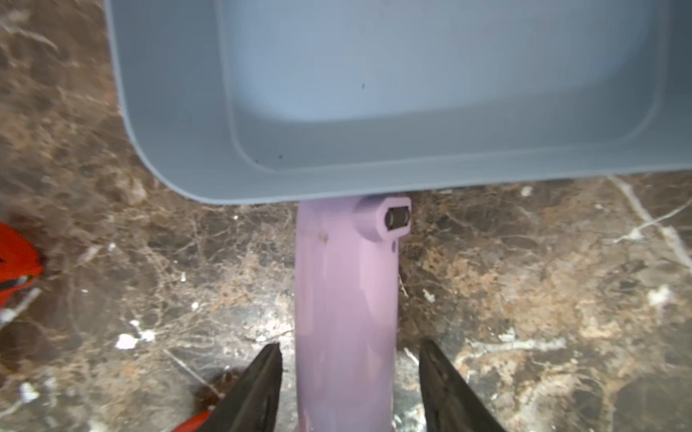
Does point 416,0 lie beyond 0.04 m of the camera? Yes
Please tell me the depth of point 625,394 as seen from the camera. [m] ~0.110 m
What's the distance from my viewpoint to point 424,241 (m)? ~0.109 m
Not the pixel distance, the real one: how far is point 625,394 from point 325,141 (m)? ~0.164 m
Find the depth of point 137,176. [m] ~0.117 m
